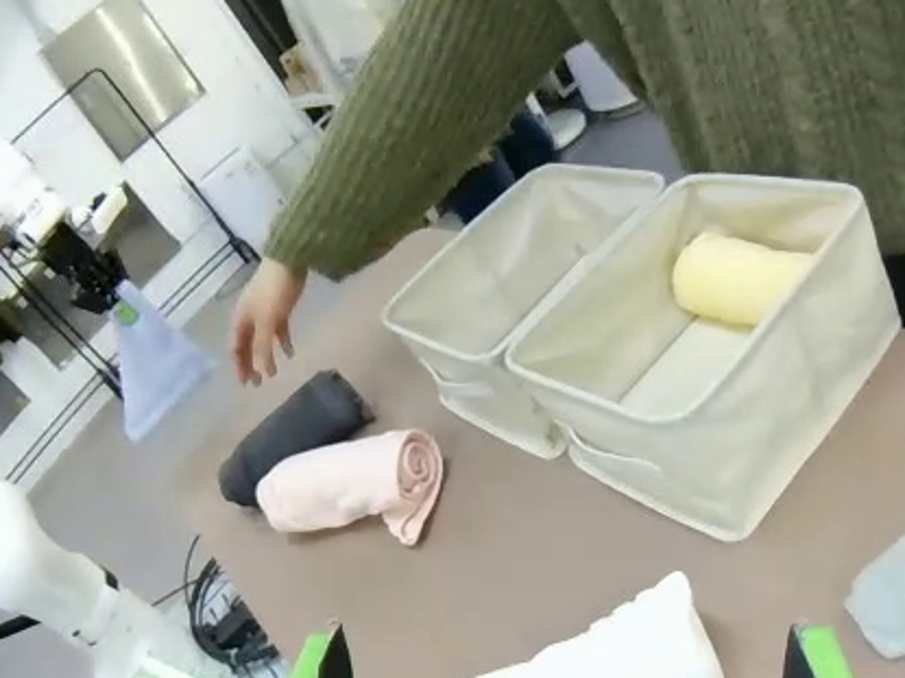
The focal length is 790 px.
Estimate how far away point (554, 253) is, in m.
0.949
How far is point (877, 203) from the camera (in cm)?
65.9
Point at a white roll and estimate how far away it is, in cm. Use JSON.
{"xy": [644, 663], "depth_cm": 50.1}
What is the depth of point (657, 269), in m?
0.757
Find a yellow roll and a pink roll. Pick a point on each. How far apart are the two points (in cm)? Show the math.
Yellow roll: at (731, 282), depth ≈ 71.2 cm
Pink roll: at (387, 478), depth ≈ 76.6 cm
Difference across the image ≈ 37.6 cm
Depth difference = 76.6 - 71.2 = 5.4 cm
Total distance = √(difference across the image² + depth difference²) = √(37.6² + 5.4²) = 38.0 cm
